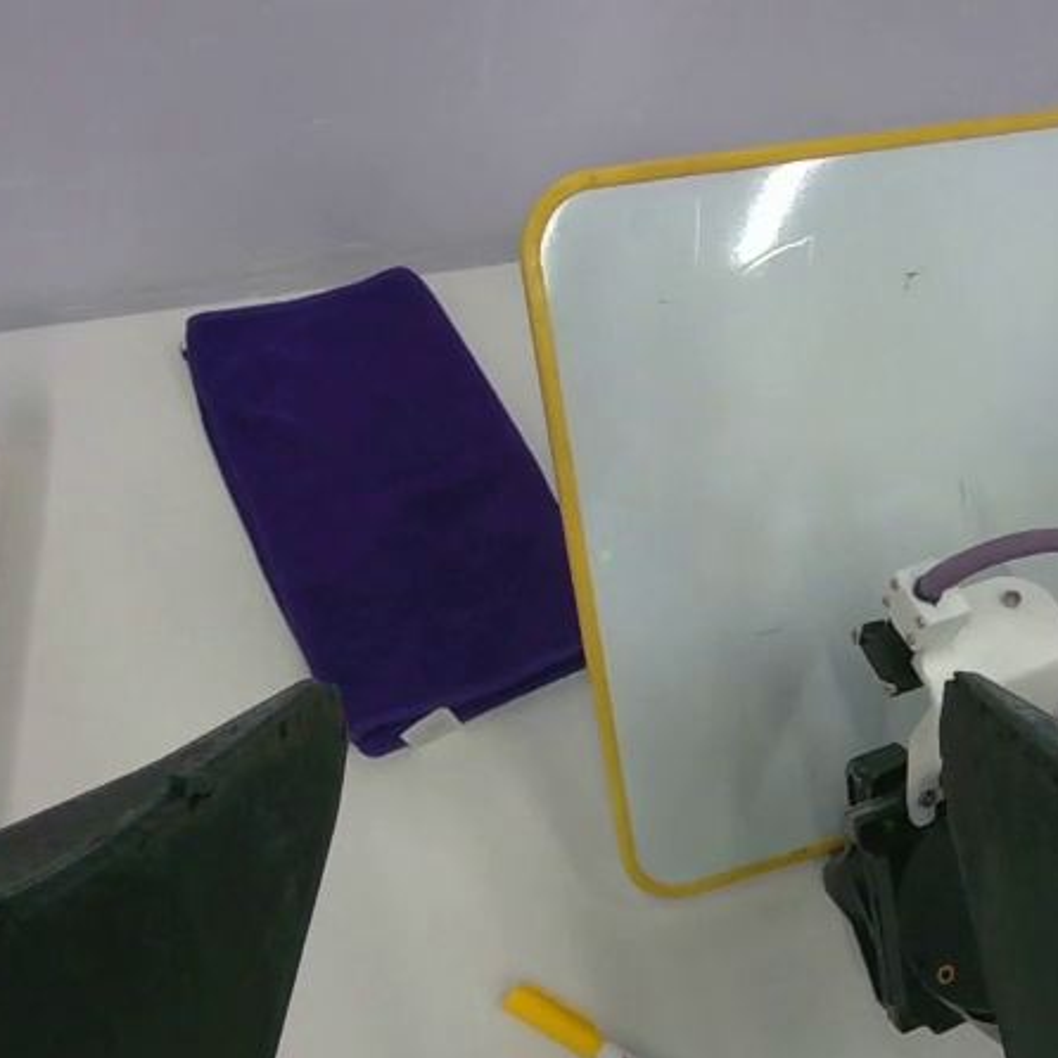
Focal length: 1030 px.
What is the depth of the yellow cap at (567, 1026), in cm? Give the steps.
Real size ~ 4.1 cm
Edge pixels: (511, 992), (602, 1048)
Apparent size = sqrt((602 - 511)**2 + (1048 - 992)**2) = 107 px
Distance = focal length * real size / apparent size = 1030 * 4.1 / 107 = 39.5 cm
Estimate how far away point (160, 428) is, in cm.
56.8
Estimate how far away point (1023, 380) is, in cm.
39.2
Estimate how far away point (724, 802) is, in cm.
40.6
